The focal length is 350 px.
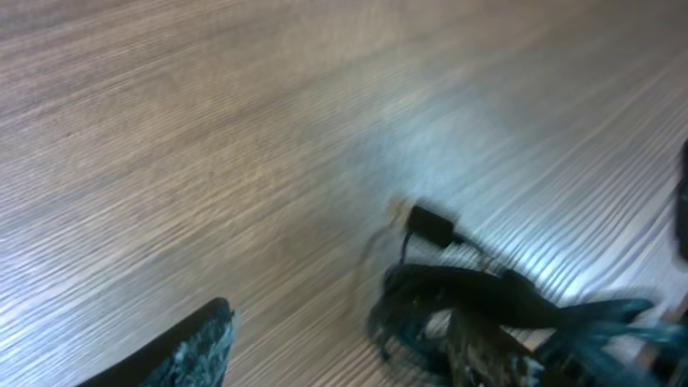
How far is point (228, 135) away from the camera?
237mm

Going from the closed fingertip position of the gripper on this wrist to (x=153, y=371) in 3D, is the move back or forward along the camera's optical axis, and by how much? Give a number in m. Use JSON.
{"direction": "back", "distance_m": 0.037}

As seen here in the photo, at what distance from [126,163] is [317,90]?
13.9 cm

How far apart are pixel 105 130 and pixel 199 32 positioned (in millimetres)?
91

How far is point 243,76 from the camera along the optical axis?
0.247 m

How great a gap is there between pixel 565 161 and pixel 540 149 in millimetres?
36

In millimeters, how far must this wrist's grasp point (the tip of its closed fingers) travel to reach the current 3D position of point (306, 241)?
151

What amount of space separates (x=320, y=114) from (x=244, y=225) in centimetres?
10.0

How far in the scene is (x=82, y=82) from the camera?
21.1 centimetres

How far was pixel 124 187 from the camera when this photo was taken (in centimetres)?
21.0

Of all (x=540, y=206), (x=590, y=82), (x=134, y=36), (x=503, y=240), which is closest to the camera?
(x=134, y=36)

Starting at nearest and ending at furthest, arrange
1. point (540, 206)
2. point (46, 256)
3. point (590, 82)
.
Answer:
point (46, 256)
point (540, 206)
point (590, 82)

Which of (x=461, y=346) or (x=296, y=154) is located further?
(x=296, y=154)

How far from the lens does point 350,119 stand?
10.69 inches

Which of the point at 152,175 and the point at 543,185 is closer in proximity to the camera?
the point at 152,175

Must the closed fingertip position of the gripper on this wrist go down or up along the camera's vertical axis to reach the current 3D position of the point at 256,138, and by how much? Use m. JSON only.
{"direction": "up", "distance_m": 0.073}

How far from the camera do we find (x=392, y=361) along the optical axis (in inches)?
9.91

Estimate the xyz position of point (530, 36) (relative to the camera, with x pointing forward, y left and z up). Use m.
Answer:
(0.364, -0.196, 0.167)

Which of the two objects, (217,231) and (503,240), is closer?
(217,231)

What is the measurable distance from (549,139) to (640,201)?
14.3cm

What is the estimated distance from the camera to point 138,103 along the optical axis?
22.0 cm

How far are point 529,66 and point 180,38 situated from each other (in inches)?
12.83

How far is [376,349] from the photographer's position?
0.249 meters

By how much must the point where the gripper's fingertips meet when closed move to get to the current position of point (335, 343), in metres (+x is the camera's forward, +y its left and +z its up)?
(0.144, 0.005, -0.069)

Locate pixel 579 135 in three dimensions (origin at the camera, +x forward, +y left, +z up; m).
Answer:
(0.365, -0.249, 0.062)

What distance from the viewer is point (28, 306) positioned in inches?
7.26

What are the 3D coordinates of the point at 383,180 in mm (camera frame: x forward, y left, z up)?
(273, -30, 11)
